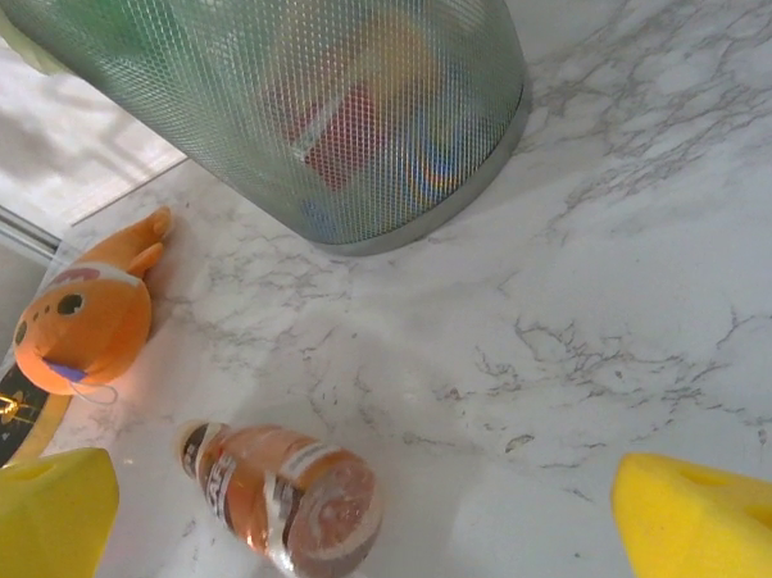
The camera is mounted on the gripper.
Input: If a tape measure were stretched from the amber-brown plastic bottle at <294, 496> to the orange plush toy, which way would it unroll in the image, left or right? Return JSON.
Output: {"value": "left"}
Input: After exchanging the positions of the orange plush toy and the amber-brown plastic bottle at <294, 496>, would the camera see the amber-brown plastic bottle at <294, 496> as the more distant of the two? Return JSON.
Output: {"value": "yes"}
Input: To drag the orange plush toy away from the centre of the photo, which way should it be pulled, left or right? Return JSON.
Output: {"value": "left"}
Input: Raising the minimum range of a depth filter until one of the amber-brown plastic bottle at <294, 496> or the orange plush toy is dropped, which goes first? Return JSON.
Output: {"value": "the amber-brown plastic bottle"}
